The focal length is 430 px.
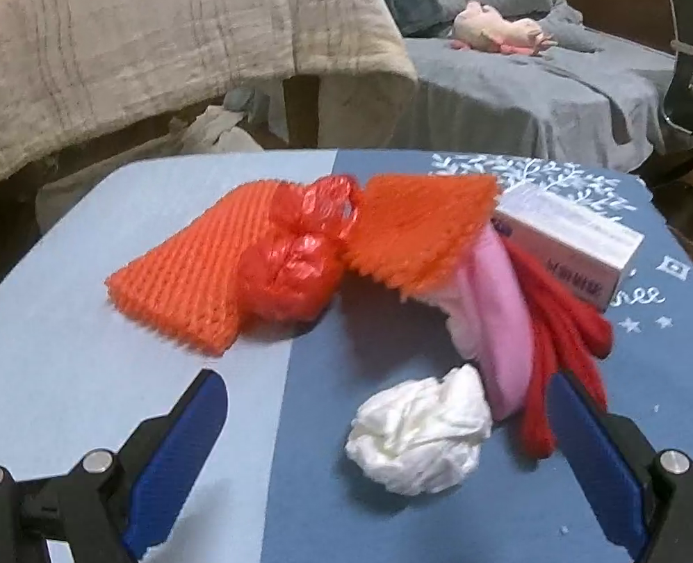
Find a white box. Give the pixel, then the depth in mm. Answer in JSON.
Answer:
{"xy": [573, 238], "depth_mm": 233}

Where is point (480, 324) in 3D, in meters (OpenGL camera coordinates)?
(0.058, -0.019, -0.178)

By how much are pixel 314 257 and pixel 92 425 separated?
151mm

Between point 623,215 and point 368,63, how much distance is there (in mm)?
423

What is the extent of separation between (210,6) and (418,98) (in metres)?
0.65

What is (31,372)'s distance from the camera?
21.3cm

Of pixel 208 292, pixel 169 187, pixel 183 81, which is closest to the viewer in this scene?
pixel 208 292

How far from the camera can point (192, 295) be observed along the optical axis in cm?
23.3

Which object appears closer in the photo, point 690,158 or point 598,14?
point 690,158

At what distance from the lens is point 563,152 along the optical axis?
2.711 ft

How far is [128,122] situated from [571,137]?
34.07 inches

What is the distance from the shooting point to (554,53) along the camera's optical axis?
1.10 metres

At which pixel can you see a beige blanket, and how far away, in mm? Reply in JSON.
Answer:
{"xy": [176, 15], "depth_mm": 456}

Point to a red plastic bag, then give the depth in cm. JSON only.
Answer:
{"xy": [295, 258], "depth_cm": 21.7}

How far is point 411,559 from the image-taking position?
13.7 centimetres

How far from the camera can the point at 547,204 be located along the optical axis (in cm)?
26.4

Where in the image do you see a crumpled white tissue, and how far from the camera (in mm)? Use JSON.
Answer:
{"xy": [420, 439], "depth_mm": 140}

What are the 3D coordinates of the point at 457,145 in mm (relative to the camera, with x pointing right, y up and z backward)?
(251, 312, -925)

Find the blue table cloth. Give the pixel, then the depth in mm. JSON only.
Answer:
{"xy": [37, 363], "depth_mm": 219}

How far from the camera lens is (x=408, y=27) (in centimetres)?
140.1

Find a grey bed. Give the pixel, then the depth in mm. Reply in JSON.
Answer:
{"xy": [524, 92], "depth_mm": 773}

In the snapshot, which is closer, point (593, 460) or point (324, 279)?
point (593, 460)

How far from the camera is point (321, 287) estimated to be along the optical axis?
8.69 inches
